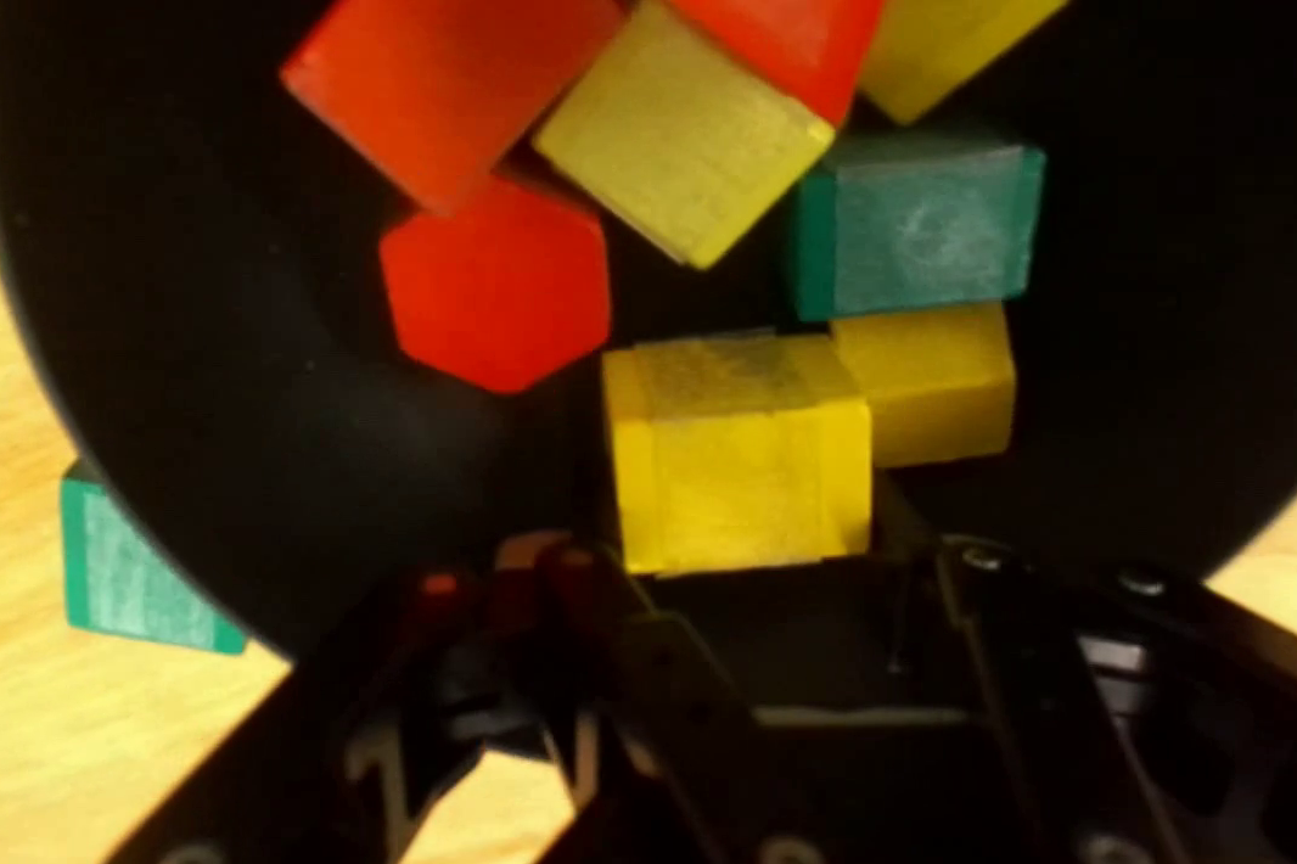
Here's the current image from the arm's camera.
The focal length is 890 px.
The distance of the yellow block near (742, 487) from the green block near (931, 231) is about 4.9 centimeters.
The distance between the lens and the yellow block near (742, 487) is 14.0 centimeters.
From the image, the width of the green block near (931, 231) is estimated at 3.8 centimeters.
